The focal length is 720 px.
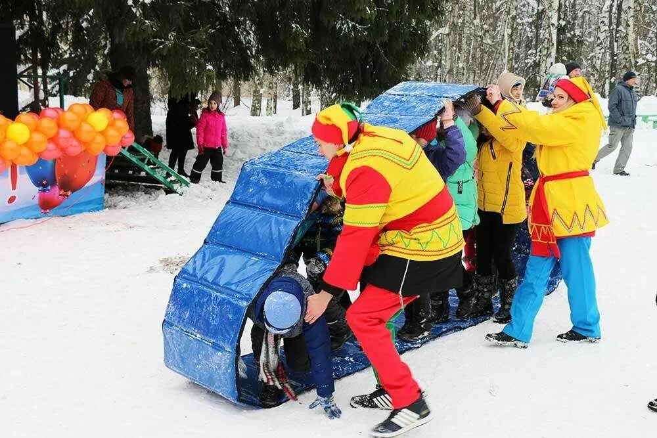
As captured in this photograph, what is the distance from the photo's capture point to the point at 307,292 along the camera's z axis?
3.68 metres

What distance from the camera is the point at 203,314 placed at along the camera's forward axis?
146 inches

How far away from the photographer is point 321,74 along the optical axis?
38.0 ft

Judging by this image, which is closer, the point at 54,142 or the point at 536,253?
the point at 536,253

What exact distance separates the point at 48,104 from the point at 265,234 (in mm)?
10349

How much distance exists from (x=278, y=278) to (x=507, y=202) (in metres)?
2.01

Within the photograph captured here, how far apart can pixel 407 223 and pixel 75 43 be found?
8506 millimetres

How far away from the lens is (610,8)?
30.3m

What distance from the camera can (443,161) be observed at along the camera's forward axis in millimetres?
4316

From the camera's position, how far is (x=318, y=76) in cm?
1162

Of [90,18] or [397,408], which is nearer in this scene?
[397,408]

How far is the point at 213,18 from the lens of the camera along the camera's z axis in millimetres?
10195

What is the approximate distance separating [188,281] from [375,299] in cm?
109

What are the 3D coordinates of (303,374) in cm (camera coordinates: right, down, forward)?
(-14, 89, 411)

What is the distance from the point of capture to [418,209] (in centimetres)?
328

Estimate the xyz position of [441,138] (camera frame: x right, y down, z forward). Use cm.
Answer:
(72, -51, 457)

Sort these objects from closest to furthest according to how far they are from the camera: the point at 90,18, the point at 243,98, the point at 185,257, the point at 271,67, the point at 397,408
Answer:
the point at 397,408 → the point at 185,257 → the point at 90,18 → the point at 271,67 → the point at 243,98

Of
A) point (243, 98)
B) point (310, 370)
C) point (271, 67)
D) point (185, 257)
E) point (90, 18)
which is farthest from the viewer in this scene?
point (243, 98)

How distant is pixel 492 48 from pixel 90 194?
3825 cm

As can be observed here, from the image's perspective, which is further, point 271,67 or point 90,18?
point 271,67

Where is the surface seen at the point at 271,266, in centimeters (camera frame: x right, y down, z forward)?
(-29, 24, 365)

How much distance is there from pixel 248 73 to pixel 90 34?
2500 mm

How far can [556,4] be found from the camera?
20266 mm
